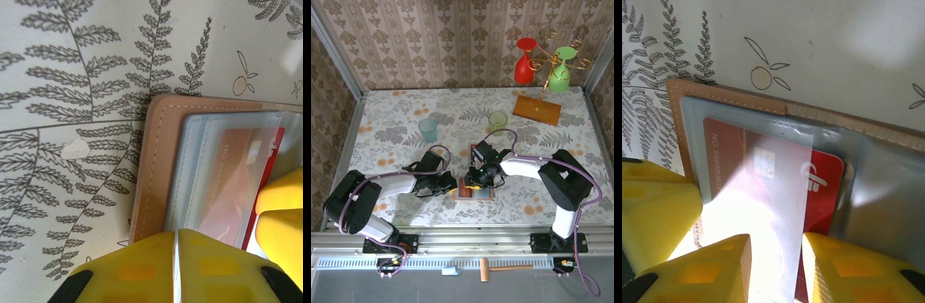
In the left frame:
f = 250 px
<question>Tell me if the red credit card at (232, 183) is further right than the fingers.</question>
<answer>yes</answer>
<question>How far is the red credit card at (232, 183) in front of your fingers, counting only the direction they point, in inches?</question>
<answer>About 0.9 inches along the axis.</answer>
